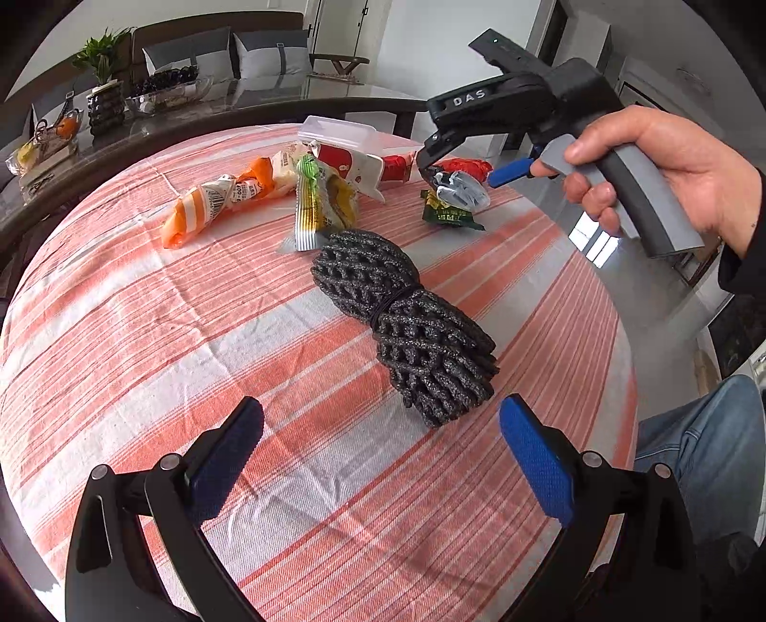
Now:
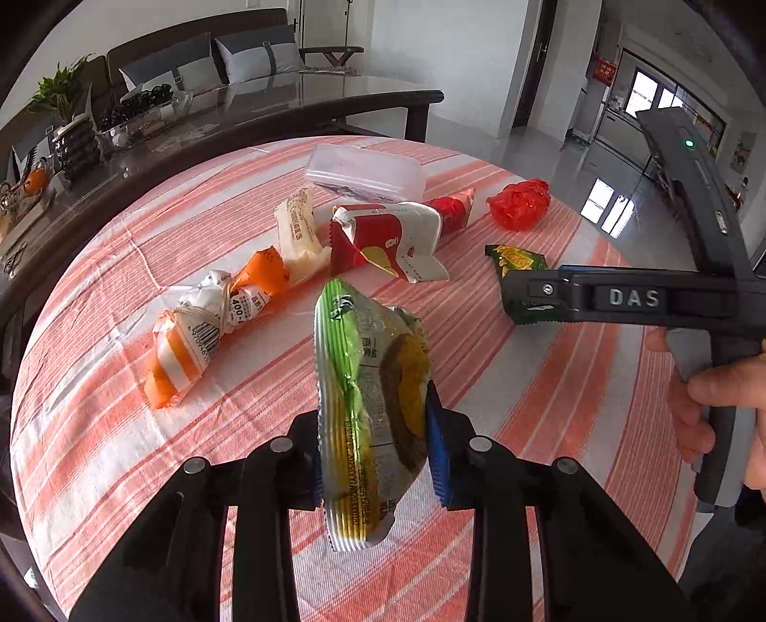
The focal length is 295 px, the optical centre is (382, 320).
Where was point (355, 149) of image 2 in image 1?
[333, 121]
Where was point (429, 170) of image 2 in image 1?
[392, 150]
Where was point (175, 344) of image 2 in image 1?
[196, 196]
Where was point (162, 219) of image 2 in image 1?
[183, 161]
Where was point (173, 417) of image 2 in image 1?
[173, 253]
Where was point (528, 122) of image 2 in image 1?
[520, 146]
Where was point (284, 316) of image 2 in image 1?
[266, 208]
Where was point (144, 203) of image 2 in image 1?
[168, 152]
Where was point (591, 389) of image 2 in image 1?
[495, 280]
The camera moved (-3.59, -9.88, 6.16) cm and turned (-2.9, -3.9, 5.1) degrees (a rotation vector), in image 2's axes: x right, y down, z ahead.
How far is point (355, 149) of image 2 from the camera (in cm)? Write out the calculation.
In image 1: (333, 121)
Lens distortion: too large to triangulate
Depth by eye ≈ 19.7 cm
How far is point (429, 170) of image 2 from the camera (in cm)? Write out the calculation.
In image 1: (392, 150)
Lens distortion: too large to triangulate
Depth by eye ≈ 31.8 cm
